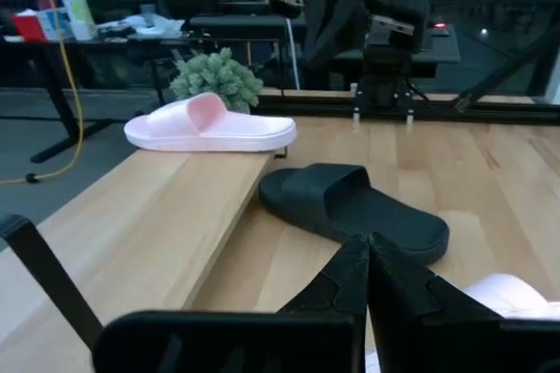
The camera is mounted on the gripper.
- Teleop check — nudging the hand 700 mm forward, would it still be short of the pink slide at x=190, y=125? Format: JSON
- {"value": false}
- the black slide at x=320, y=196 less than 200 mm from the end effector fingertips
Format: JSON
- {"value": false}
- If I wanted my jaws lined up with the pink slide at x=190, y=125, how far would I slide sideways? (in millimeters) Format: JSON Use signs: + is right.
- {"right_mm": -199}
